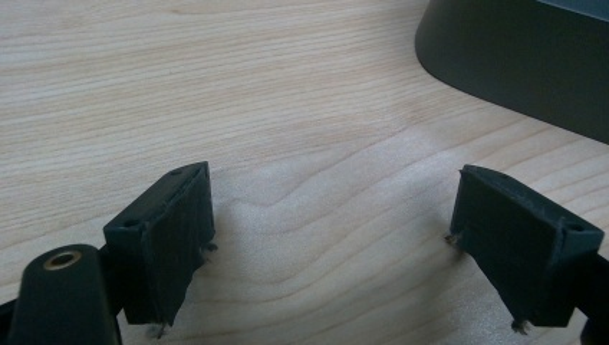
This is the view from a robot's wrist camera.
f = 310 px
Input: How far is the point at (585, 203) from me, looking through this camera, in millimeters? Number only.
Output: 104
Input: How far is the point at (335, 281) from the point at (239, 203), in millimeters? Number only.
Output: 40
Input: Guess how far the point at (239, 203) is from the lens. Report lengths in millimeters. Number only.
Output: 104
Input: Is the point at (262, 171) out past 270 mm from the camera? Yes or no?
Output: No
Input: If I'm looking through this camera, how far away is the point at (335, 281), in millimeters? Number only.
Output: 92
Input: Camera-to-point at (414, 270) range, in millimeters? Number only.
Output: 94
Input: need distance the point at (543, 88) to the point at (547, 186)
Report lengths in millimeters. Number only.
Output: 34
